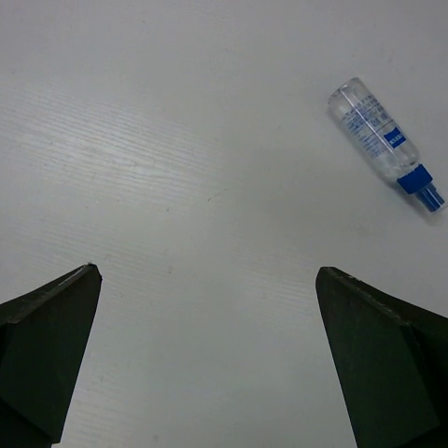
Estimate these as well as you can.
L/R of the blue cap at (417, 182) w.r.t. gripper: right
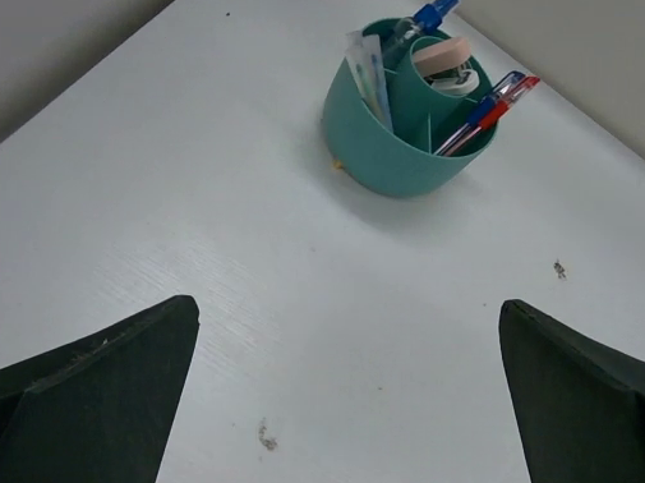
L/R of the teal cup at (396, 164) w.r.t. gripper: right
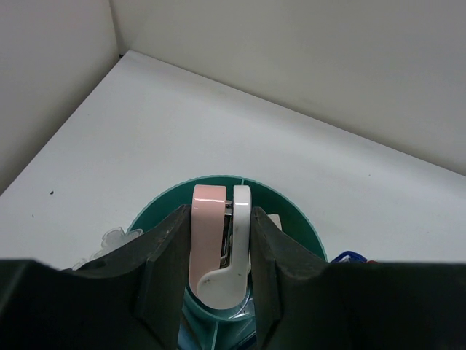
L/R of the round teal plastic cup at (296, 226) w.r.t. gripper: right
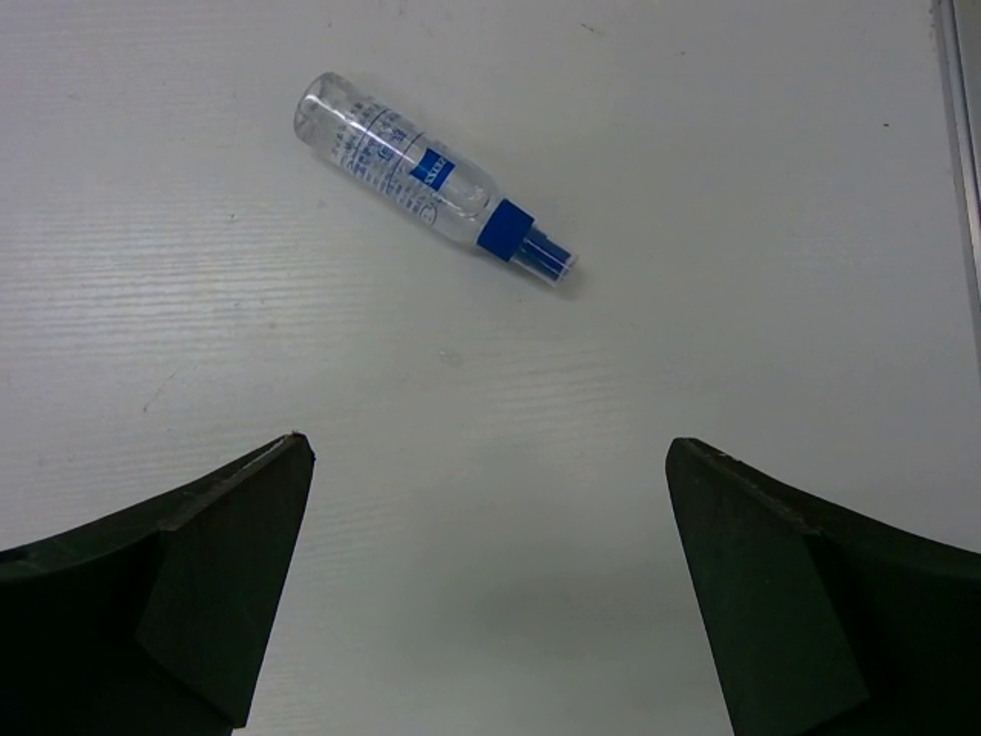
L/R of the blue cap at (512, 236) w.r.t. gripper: right
